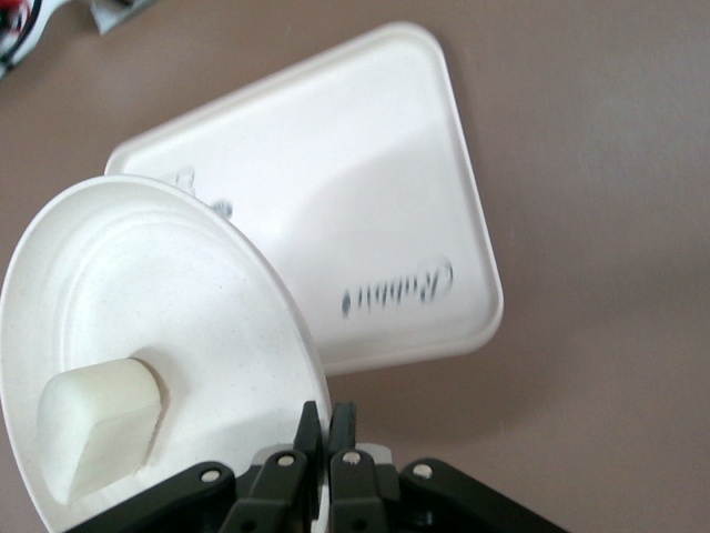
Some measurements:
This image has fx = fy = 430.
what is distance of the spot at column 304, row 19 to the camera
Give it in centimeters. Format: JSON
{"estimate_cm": 31.0}
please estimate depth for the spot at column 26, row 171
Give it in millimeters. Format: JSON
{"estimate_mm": 414}
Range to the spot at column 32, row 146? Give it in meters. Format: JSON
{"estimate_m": 0.408}
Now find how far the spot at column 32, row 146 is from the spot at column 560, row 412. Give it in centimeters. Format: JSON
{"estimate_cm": 50.9}
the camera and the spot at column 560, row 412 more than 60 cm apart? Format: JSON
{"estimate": false}
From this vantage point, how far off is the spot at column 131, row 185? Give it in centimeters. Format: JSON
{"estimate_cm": 15.7}
